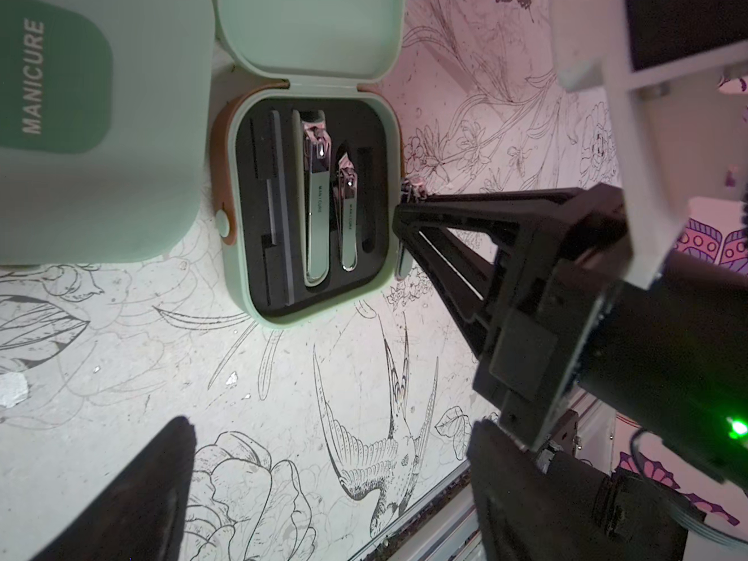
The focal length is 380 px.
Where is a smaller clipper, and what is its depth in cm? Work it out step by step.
Pixel: (348, 176)
Endpoints: (346, 152), (346, 270)
Size in the image = 270 - 152 = 118 px
True size ~ 6.1 cm
Distance from the camera = focal length * true size / size in the image = 380 * 6.1 / 118 = 19.6 cm
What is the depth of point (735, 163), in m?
0.11
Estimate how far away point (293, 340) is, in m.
0.21
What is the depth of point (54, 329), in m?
0.14
